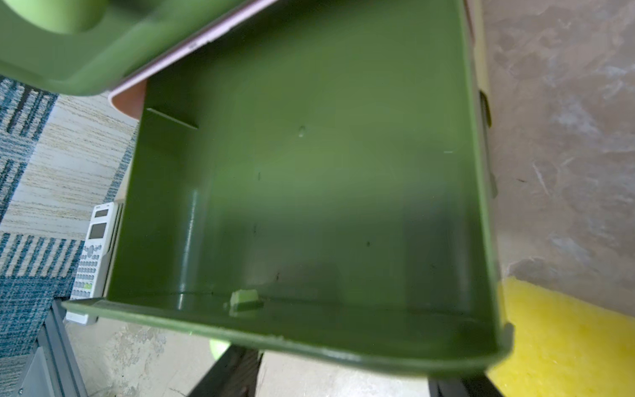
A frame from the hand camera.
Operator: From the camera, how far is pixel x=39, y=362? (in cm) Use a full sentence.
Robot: The camera sees pixel x=39, y=362 at a depth of 54.7cm.
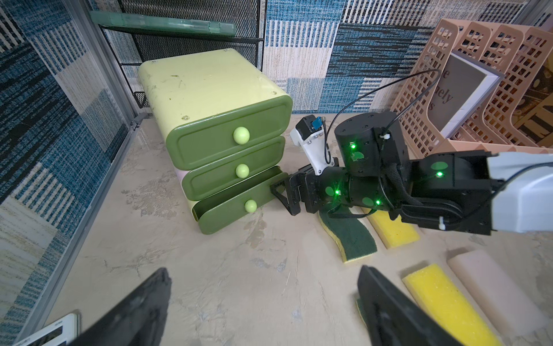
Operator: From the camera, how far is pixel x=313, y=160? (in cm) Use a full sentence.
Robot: The camera sees pixel x=313, y=160 at a depth of 32.9cm.
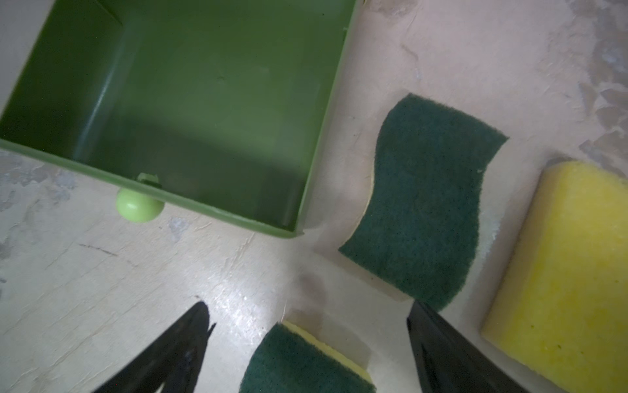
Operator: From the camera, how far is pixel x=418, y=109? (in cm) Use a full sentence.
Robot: The camera sees pixel x=418, y=109 at a depth of 14.5cm.
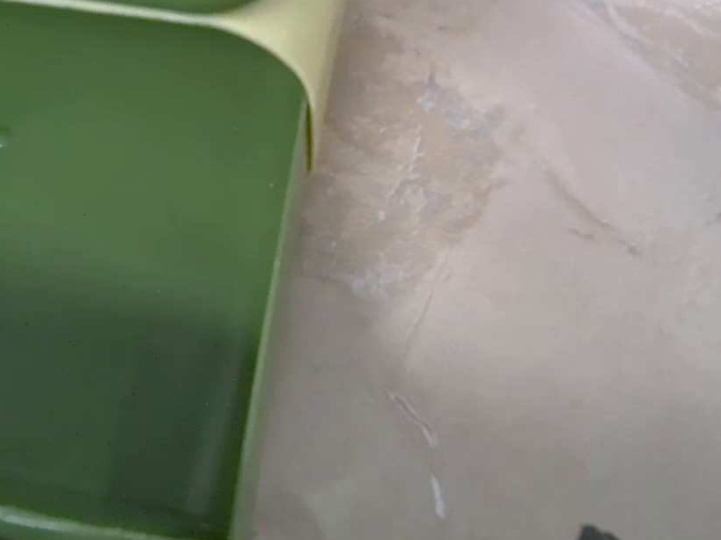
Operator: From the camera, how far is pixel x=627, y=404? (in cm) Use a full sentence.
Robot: The camera sees pixel x=627, y=404 at a depth of 17.3cm.
